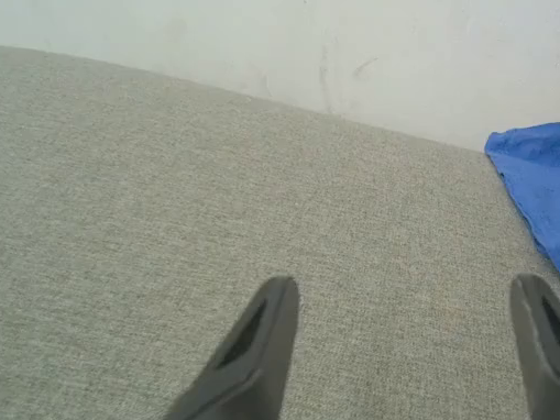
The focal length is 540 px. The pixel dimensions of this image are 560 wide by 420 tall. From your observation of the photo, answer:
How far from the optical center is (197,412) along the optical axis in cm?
7.7

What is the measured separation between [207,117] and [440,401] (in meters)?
0.25

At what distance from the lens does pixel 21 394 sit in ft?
0.63

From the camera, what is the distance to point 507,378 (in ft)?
0.63

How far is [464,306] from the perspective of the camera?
8.92 inches

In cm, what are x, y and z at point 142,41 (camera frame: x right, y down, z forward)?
(-12.8, -16.4, 58.9)

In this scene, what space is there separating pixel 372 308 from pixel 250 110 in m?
0.22

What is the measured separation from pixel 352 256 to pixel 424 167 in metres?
0.12

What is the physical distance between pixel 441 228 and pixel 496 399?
0.371ft

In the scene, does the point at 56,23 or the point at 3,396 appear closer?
the point at 3,396

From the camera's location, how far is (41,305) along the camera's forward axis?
0.22 meters

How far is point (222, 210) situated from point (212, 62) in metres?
0.33

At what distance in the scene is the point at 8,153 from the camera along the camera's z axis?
0.32m

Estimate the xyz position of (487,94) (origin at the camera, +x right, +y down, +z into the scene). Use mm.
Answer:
(197, -114, 500)

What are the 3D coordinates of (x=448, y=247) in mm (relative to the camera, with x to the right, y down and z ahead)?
(84, 19, 263)

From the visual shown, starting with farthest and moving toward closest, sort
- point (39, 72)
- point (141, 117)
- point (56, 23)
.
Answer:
point (56, 23), point (39, 72), point (141, 117)

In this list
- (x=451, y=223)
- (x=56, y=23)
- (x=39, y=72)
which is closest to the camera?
(x=451, y=223)

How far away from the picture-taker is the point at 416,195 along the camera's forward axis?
31.0 cm

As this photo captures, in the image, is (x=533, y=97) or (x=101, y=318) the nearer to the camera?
(x=101, y=318)

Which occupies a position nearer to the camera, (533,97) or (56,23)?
(533,97)

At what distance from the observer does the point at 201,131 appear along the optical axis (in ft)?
1.17

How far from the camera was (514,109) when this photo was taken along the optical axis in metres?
0.50

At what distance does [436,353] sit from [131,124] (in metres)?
0.23
